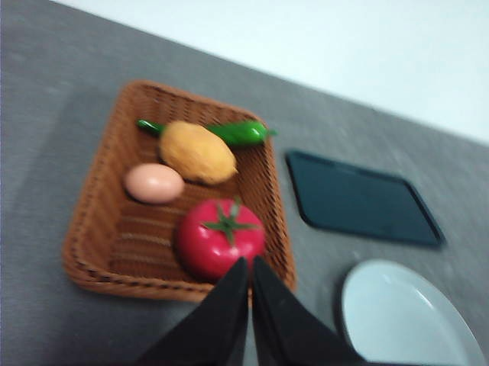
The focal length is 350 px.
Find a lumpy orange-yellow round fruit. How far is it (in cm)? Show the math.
Position in the image: (197, 151)
Edges: (162, 133), (231, 176)
Apparent size = √((231 − 162)² + (176 − 133)²) = 81 px
Actual size ≈ 9.4 cm
Distance = focal length × actual size / apparent size = 350 × 9.4 / 81 = 40.6 cm
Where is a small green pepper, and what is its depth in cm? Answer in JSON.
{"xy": [238, 133], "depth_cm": 44.8}
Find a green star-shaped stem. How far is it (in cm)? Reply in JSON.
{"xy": [225, 226], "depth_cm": 31.0}
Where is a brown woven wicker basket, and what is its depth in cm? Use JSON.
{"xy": [88, 255], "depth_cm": 27.0}
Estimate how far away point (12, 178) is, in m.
0.348
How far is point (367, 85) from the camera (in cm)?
82.9
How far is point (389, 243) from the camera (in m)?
0.519
